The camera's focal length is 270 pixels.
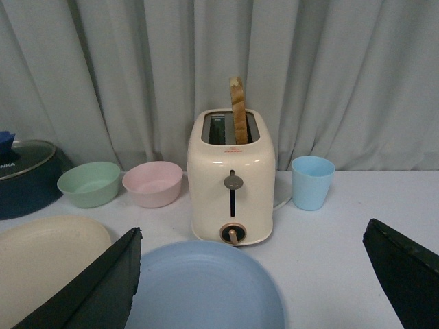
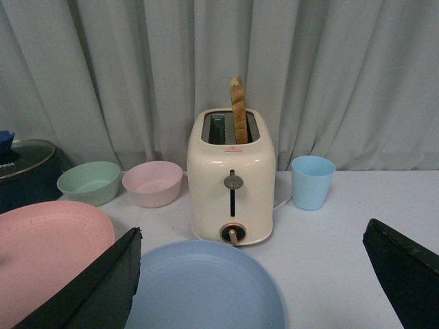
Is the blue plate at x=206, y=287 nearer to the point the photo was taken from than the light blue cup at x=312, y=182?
yes
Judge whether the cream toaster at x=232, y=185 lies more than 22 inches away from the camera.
no
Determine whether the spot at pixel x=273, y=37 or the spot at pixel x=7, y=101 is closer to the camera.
the spot at pixel x=273, y=37
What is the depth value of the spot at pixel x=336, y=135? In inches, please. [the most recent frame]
roughly 22.3 inches
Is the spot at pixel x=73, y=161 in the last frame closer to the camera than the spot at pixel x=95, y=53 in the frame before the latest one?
no
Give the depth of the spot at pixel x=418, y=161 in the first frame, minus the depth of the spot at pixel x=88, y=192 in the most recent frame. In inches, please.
3.6 inches
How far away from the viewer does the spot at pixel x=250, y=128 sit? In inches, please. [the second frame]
roughly 17.1 inches
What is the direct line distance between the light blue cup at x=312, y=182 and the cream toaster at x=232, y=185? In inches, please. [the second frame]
roughly 7.4 inches
